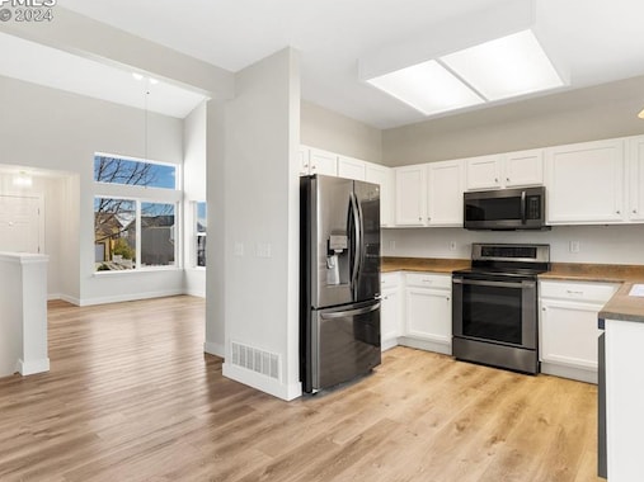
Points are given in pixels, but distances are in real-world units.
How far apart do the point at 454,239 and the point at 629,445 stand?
122 inches

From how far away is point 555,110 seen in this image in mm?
4127

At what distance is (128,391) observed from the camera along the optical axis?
3138 mm

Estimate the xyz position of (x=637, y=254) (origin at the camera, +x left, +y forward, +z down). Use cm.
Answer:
(-283, 371, 12)

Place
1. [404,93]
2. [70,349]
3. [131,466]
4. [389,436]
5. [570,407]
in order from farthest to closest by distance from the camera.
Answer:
[70,349] > [404,93] > [570,407] > [389,436] > [131,466]

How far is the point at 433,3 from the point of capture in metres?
2.60

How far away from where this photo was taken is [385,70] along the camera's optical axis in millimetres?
3146

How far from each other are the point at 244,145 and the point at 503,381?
3043mm

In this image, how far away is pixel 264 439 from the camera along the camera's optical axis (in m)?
2.41

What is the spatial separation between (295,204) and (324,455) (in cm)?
177

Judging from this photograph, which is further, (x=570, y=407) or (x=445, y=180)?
(x=445, y=180)

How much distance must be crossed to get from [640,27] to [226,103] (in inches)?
126

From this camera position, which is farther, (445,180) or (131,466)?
(445,180)

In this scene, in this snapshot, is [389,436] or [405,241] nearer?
[389,436]

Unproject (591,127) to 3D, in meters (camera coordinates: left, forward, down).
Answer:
(-2.57, 3.94, -1.08)

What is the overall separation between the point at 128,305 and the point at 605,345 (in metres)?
7.30

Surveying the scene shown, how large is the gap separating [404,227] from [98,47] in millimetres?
3590

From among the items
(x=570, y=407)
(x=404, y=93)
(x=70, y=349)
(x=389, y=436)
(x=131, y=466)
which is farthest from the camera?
(x=70, y=349)

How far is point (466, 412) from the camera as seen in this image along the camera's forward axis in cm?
285

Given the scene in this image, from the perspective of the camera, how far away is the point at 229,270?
355cm

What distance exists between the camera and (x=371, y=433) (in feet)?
8.31

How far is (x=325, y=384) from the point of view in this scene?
3.13 meters

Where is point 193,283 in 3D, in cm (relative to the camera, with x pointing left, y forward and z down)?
(282, 852, 93)
